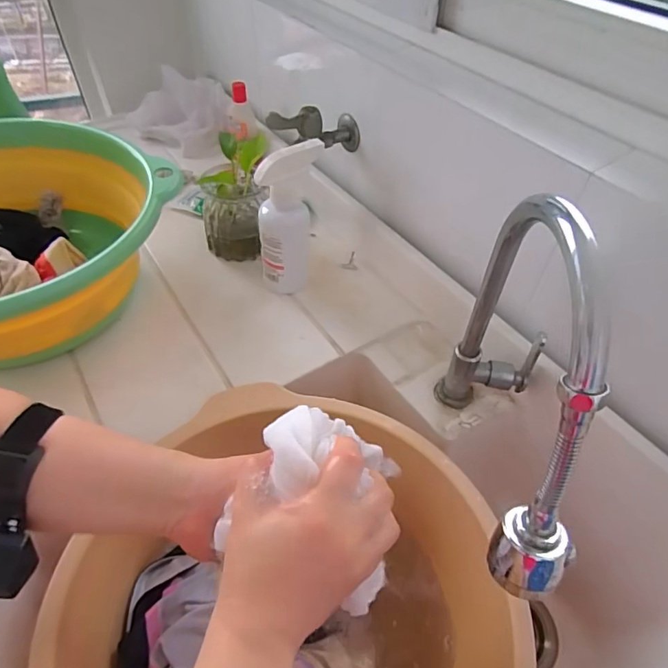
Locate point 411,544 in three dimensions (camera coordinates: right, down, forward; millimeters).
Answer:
(88, 240, 530)

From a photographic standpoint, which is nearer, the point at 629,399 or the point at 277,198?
the point at 629,399

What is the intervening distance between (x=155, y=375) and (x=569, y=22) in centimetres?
54.8

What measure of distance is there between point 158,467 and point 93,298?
24.9cm

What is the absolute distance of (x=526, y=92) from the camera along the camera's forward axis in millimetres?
481

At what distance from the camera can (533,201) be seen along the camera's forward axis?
0.30 meters

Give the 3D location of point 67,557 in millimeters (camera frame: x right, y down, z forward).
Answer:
(-222, 186, 387)

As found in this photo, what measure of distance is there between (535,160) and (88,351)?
523 mm

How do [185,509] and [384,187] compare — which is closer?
[185,509]

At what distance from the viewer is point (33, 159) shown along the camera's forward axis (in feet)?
2.11

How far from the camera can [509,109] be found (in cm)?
47.4

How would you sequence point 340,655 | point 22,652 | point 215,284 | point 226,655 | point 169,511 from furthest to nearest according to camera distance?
point 215,284
point 340,655
point 22,652
point 169,511
point 226,655

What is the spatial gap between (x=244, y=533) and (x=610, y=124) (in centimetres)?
46.0

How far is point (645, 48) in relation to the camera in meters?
0.40

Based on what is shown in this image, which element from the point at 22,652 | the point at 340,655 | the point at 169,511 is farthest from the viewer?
the point at 340,655

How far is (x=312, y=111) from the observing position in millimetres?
601

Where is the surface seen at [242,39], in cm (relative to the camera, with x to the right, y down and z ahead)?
(-15.9, -51.1, 81.5)

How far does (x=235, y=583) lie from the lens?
263 millimetres

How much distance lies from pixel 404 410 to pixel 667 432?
245mm

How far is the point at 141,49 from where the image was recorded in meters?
1.01

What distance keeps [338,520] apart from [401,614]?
288 mm

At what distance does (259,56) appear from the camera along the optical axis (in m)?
0.81

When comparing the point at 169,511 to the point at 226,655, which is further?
the point at 169,511
